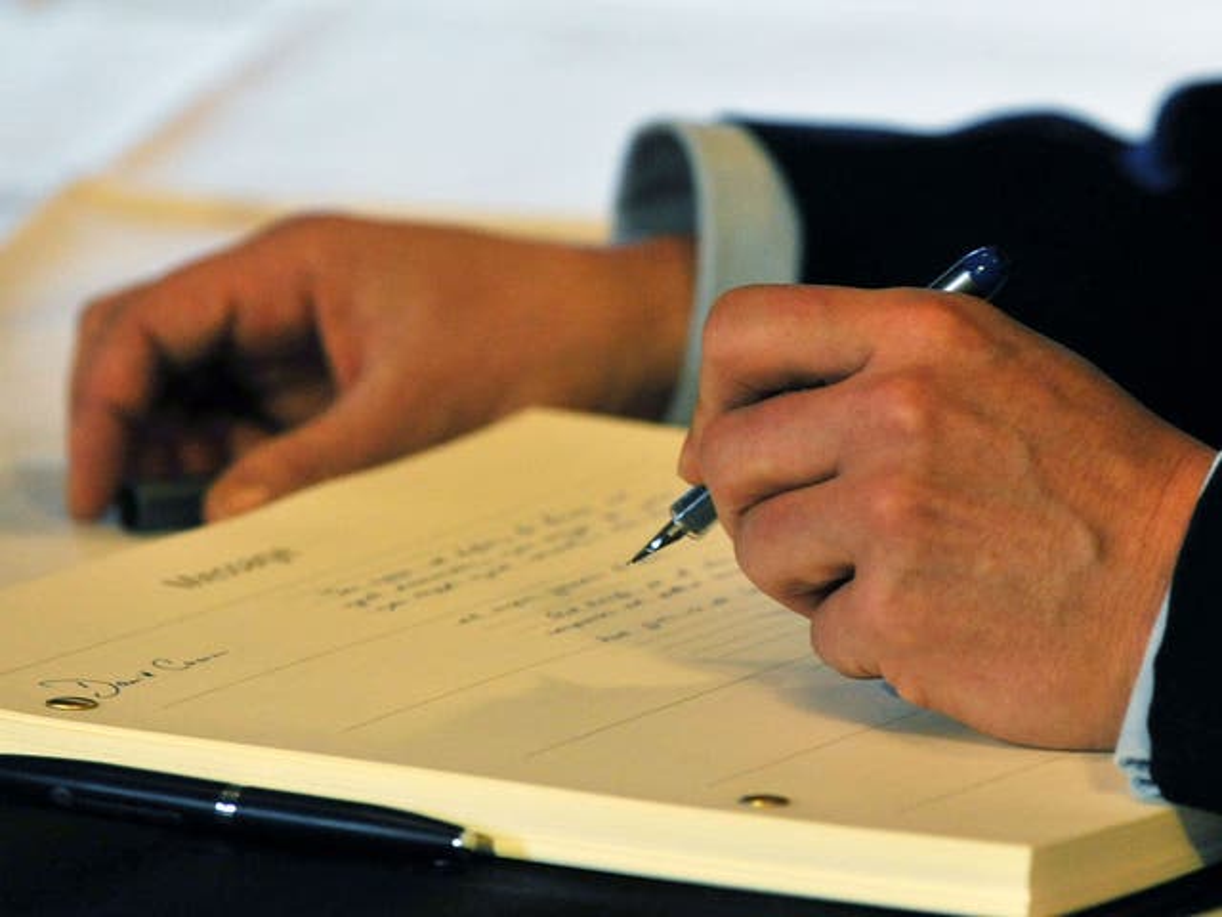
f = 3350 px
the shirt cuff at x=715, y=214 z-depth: 105 cm.
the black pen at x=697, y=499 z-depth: 79 cm.
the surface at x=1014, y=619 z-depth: 73 cm.
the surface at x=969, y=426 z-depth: 74 cm.
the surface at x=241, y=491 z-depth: 94 cm.
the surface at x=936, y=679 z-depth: 74 cm.
